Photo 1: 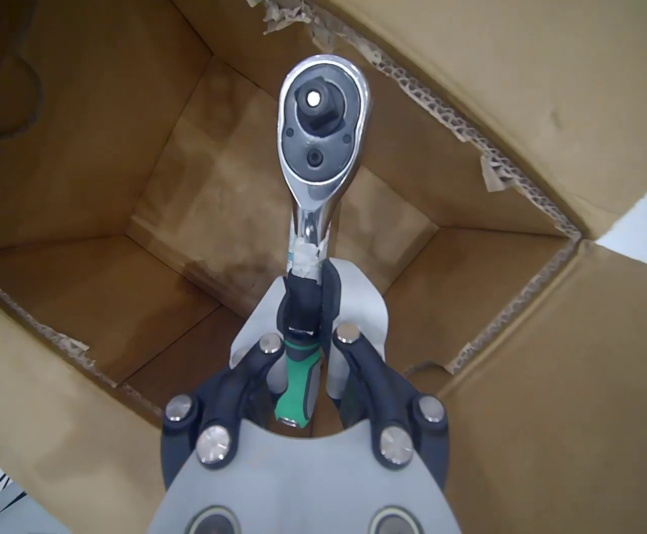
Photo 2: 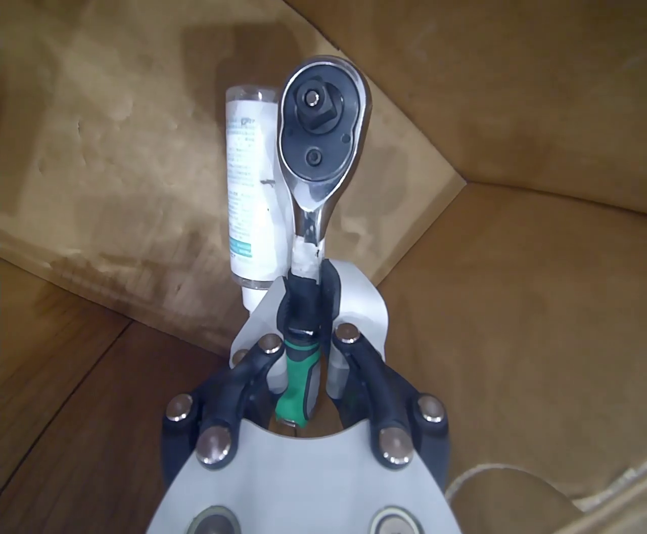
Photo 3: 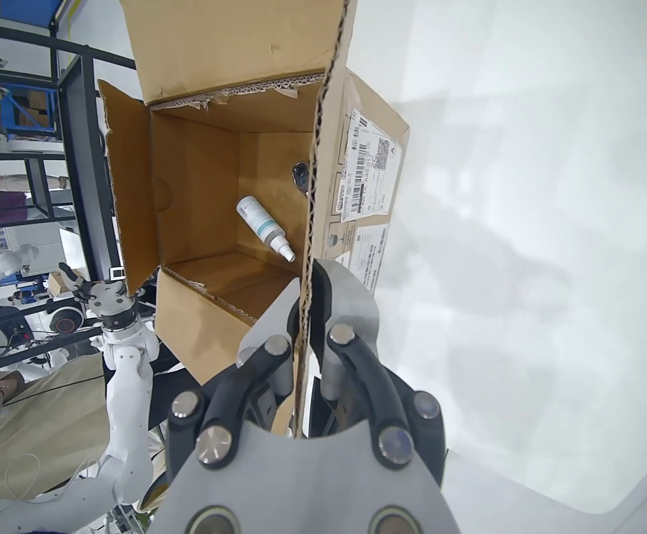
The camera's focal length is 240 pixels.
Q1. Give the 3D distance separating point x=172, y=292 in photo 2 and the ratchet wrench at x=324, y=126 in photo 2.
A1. about 16.0 cm

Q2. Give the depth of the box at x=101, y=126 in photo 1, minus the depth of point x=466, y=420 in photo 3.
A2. -14.1 cm

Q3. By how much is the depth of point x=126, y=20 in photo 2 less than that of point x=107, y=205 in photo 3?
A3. 56.6 cm

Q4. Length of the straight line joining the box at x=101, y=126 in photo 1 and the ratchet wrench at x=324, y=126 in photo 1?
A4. about 20.1 cm

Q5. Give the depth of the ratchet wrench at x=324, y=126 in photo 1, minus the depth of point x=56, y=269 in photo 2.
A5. -7.6 cm

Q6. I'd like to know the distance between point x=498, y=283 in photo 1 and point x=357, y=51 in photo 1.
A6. about 14.7 cm

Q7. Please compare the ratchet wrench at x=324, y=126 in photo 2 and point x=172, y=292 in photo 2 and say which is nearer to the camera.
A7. the ratchet wrench at x=324, y=126 in photo 2

